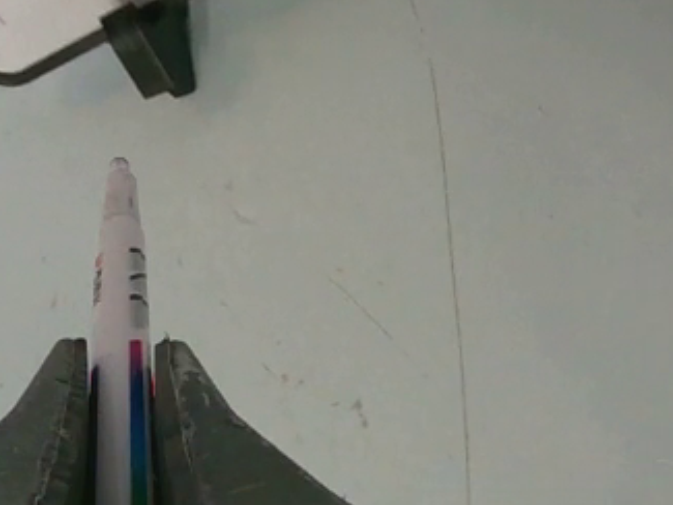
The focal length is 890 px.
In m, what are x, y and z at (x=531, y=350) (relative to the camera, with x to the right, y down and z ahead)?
(0.047, 0.025, 0.243)

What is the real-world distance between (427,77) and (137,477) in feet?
0.59

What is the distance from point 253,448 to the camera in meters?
0.10

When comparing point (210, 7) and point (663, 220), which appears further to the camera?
point (210, 7)

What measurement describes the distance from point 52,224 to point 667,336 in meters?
0.21

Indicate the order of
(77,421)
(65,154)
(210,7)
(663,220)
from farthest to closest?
(65,154) > (210,7) > (663,220) > (77,421)

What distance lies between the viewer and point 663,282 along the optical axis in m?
0.23

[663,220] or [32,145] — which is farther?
[32,145]

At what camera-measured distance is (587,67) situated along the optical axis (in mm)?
245

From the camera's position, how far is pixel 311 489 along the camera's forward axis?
8.8 centimetres

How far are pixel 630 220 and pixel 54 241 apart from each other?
195 mm

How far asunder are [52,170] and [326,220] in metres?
0.12

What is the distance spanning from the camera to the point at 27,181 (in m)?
0.33

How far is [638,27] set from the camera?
0.24 meters

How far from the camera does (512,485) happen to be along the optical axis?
24.1 cm

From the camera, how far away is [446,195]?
0.845 feet

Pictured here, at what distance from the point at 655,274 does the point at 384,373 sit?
73mm

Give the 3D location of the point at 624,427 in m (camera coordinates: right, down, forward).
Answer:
(0.066, 0.042, 0.231)

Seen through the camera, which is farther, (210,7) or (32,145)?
(32,145)

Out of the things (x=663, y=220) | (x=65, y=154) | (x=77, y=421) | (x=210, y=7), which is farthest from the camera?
(x=65, y=154)

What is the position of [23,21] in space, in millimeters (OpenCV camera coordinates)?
(-108, -81, 295)

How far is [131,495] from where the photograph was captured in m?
0.10

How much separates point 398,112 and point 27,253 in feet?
0.50
